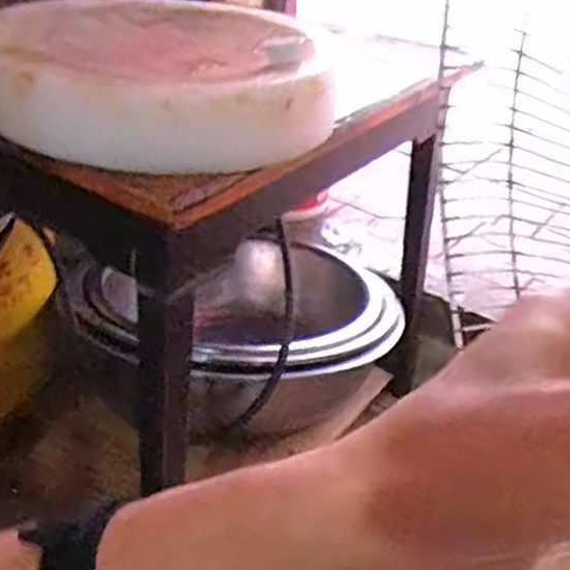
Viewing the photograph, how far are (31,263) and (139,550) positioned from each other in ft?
3.428

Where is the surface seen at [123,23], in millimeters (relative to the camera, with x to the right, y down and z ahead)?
(-205, -331, 905)

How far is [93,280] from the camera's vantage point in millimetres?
1244

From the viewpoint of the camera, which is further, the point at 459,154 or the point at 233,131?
the point at 233,131

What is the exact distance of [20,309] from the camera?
123.3 centimetres

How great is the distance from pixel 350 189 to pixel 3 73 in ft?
4.171

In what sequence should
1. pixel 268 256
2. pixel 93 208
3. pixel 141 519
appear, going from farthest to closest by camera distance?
pixel 268 256, pixel 93 208, pixel 141 519

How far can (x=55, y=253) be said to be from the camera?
1188 millimetres

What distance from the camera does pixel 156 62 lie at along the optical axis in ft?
2.467

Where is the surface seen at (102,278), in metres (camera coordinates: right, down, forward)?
(-0.312, -0.012, 1.241)

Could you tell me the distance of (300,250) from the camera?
154.7cm

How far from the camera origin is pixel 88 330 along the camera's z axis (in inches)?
50.38

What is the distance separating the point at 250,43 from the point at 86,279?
55.4 cm

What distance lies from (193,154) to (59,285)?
2.082ft

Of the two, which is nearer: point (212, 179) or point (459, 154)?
point (459, 154)

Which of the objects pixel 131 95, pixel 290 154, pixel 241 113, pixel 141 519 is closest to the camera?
pixel 141 519

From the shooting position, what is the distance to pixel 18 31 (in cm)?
78.4

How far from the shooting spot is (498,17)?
0.331m

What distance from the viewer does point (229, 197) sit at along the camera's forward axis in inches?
28.85

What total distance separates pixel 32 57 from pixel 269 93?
8.86 inches

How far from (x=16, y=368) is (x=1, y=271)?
204mm

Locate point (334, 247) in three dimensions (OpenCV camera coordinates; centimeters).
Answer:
(10.8, -8.4, 159.5)

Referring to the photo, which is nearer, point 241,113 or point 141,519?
point 141,519
